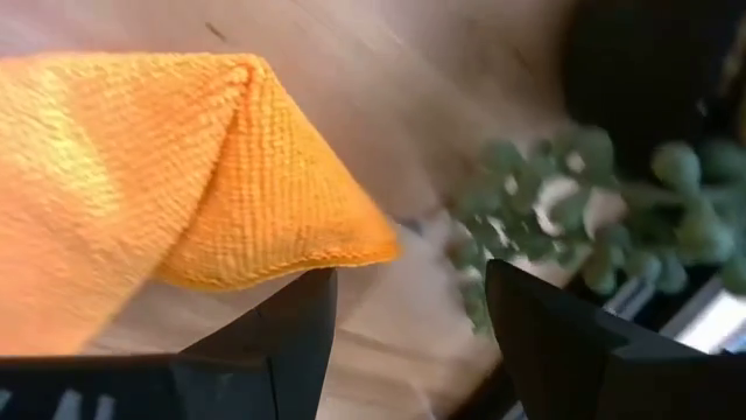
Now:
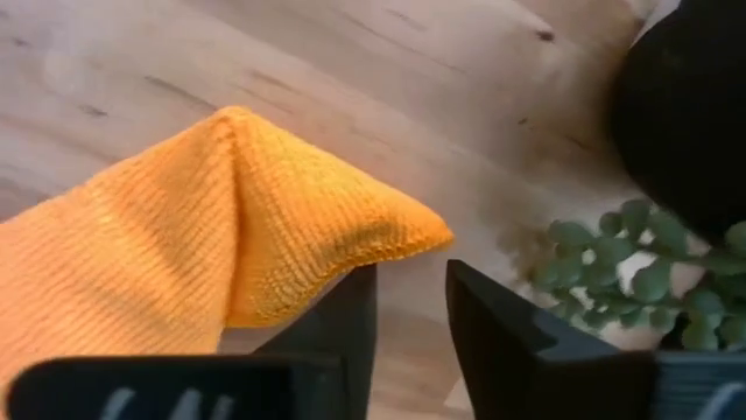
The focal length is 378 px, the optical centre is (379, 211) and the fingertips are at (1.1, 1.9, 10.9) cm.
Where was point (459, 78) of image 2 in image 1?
out of view
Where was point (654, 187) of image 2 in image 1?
[590, 114]
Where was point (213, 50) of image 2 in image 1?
out of view
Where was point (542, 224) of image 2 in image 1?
[472, 147]
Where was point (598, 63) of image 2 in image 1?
out of view
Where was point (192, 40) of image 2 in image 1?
out of view
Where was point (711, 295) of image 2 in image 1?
[621, 229]
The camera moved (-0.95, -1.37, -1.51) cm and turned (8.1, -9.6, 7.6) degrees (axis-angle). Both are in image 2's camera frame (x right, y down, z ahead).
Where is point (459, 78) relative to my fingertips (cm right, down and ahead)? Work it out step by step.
Same point in image 1: out of view, so can't triangulate
Depth by eye ≈ 11.3 cm
Right of the camera = (x - centre x) · depth / focal length = (459 - 379) · 11.3 / 378 = 2.4 cm
Down from the camera = (y - centre y) · depth / focal length = (78 - 211) · 11.3 / 378 = -4.0 cm
From the fingertips = (right, down, depth) - fingertips = (2.4, -4.0, 11.3) - (1.1, 1.9, 10.9) = (1.3, -5.9, 0.4) cm
Is that point where the fingertips would close? no
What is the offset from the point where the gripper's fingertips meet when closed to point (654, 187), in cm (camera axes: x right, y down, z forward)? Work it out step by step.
Same point in image 1: (590, 114)
Lens distortion: small
Without the rotation = (590, 114) rotated by (-8.1, 9.6, -7.6) degrees = (660, 128)
Parallax in y = 128 - 187 = -59 px
Pixels from centre = 128 - 211 = -83 px
Depth = (focal length · move down - pixels from centre · move ahead) / parallax = (378 · (-1.37) - (-83) · (-1.51)) / (-59) = (-517.86 - 125.33) / (-59) = -643.19 / (-59) = 10.9 cm
Right of the camera = (x - centre x) · depth / focal length = (654 - 379) · 10.9 / 378 = 7.9 cm
Down from the camera = (y - centre y) · depth / focal length = (187 - 211) · 10.9 / 378 = -0.7 cm
From the fingertips = (right, down, depth) - fingertips = (7.9, -0.7, 10.9) - (1.1, 1.9, 10.9) = (6.8, -2.6, 0.0) cm
Is that point where the fingertips would close? no
